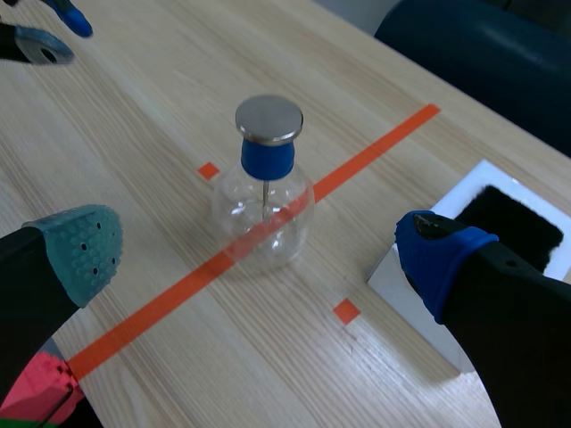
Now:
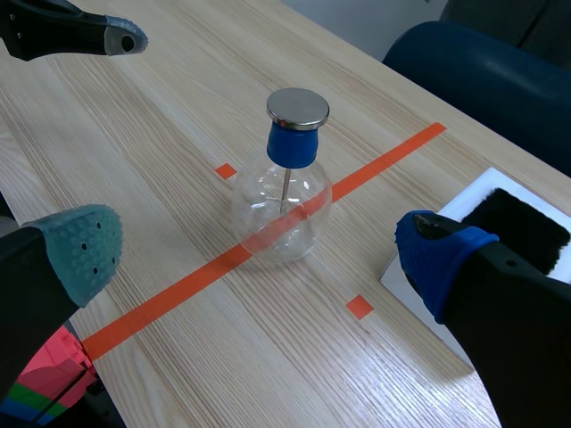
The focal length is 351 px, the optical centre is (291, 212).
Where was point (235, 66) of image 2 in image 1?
[217, 50]
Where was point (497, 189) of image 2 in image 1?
[488, 186]
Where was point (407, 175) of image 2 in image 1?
[398, 165]
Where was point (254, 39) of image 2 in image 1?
[237, 18]
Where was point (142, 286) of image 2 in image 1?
[125, 300]
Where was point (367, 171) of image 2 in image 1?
[356, 163]
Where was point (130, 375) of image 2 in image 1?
[116, 393]
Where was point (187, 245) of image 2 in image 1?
[170, 254]
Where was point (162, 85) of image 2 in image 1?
[140, 76]
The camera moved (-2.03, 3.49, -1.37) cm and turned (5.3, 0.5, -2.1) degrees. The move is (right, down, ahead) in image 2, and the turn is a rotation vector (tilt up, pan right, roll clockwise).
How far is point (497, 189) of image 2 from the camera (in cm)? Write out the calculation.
Same point in image 1: (488, 186)
Lens distortion: small
With the camera's turn undone = (488, 186) rotated by (-5.3, -0.5, 2.1) degrees = (484, 226)
Shift in y = 226 - 189 = 37 px
Pixels from centre = 226 - 212 = 14 px
Depth = (focal length · move down - pixels from centre · move ahead) / shift = (351 · 3.49 - 14 · (-1.37)) / 37 = (1224.99 - (-19.18)) / 37 = 1244.17 / 37 = 33.6 cm
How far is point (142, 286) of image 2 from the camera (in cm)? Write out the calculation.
Same point in image 1: (125, 300)
Lens distortion: small
With the camera's turn undone = (125, 300) rotated by (-5.3, -0.5, 2.1) degrees = (113, 329)
Shift in y = 329 - 286 = 43 px
Pixels from centre = 329 - 212 = 117 px
Depth = (focal length · move down - pixels from centre · move ahead) / shift = (351 · 3.49 - 117 · (-1.37)) / 43 = (1224.99 - (-160.29)) / 43 = 1385.28 / 43 = 32.2 cm
